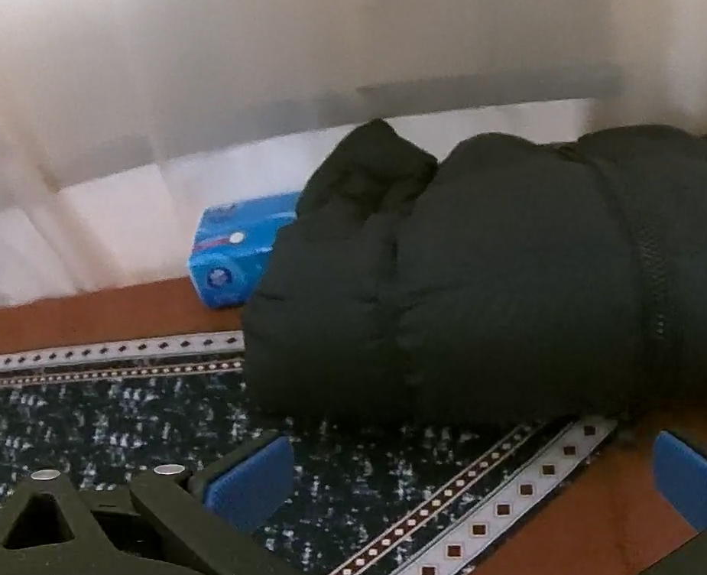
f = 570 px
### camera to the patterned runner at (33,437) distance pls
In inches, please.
17.3

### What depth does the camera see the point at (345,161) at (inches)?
19.3

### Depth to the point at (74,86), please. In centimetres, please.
48.5

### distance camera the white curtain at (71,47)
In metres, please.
0.460

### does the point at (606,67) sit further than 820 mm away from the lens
No.

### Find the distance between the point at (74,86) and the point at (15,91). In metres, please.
0.075

